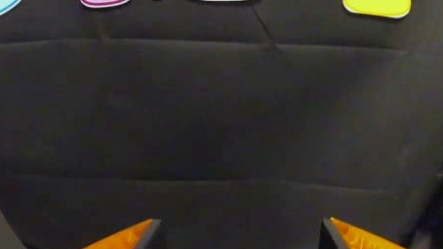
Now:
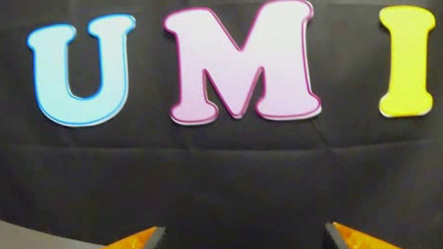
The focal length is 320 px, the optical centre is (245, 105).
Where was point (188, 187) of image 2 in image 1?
[98, 90]
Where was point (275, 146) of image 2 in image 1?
[206, 37]
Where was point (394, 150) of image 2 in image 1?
[357, 58]
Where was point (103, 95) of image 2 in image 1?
out of view
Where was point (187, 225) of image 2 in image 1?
[100, 136]
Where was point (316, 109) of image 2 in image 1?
out of view
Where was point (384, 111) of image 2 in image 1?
[348, 5]
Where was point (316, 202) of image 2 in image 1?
[257, 115]
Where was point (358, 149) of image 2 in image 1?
[311, 50]
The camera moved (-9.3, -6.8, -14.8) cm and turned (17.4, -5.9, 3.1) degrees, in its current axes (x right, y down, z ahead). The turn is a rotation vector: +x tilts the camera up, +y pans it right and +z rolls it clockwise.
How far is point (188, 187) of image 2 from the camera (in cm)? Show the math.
Same point in image 1: (98, 90)
Lens distortion: too large to triangulate
Depth by eye ~ 76.4 cm
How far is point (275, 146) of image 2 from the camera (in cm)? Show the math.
Same point in image 1: (206, 37)
Lens distortion: too large to triangulate
Depth by eye ~ 75.5 cm
